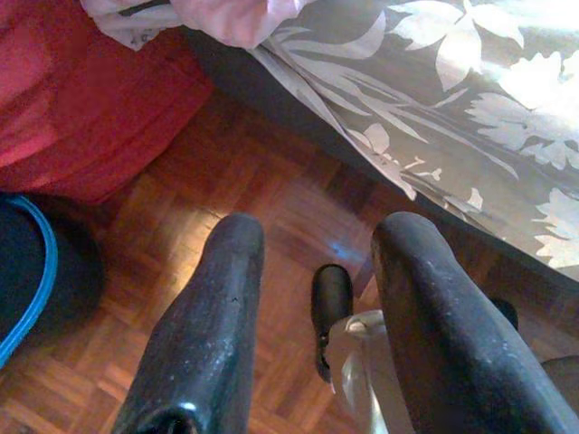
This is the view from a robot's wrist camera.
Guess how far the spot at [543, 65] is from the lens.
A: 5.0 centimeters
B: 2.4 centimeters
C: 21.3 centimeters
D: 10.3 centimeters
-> C: 21.3 centimeters
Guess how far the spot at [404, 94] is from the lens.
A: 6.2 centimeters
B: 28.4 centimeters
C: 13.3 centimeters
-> B: 28.4 centimeters
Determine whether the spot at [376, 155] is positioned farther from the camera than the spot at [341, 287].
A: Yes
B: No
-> B: No
